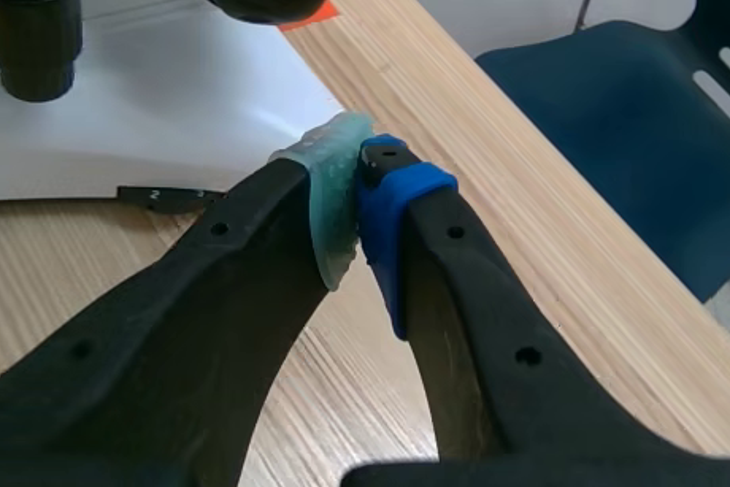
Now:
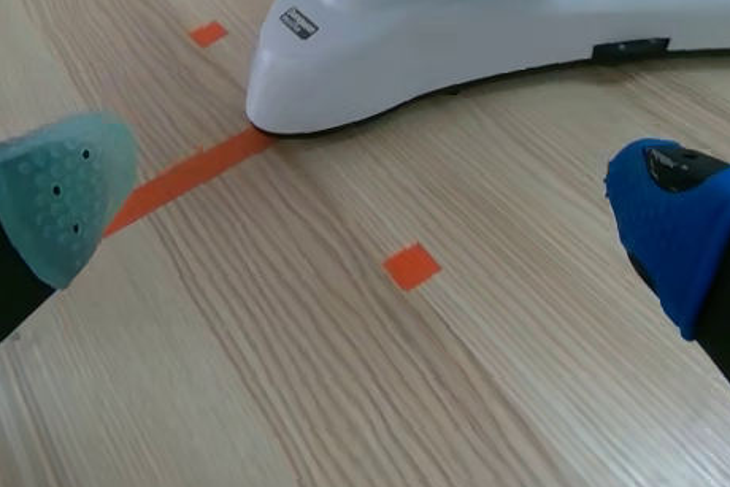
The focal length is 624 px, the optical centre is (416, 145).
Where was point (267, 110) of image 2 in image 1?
out of view
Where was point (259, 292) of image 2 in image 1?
out of view
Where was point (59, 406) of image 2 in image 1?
out of view
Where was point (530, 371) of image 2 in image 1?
out of view
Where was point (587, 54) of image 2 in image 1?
[110, 194]
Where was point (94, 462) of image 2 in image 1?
out of view
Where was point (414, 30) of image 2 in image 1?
out of view
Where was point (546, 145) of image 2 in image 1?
[2, 317]
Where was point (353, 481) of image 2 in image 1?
out of view
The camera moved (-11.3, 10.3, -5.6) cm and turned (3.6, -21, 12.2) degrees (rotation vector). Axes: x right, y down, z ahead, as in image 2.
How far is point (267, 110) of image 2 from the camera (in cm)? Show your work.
Same point in image 1: out of view, so can't triangulate
Depth ≈ 31.1 cm
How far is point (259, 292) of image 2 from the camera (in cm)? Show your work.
Same point in image 1: out of view, so can't triangulate
Depth ≈ 27.2 cm
